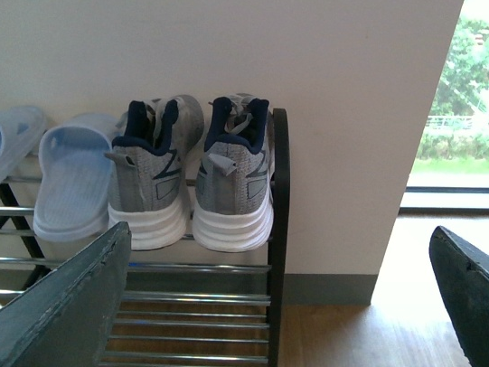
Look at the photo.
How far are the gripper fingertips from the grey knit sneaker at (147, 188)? 0.279 m in a straight line.
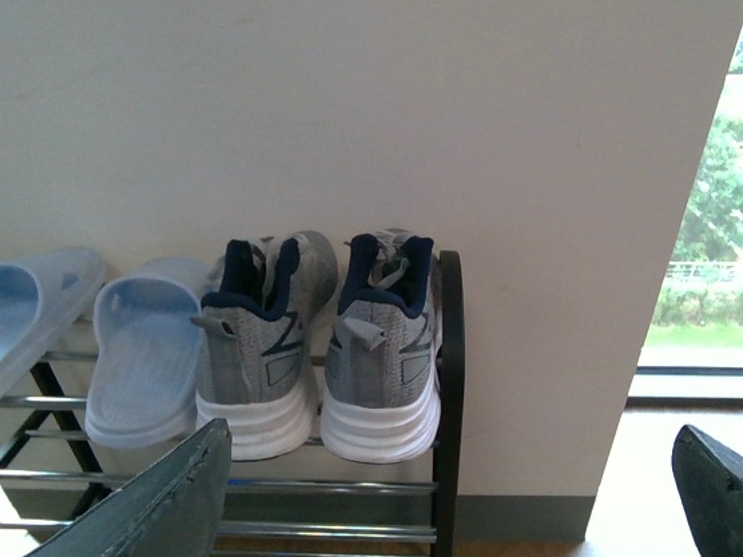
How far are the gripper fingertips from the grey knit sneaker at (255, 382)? 0.281 m in a straight line.
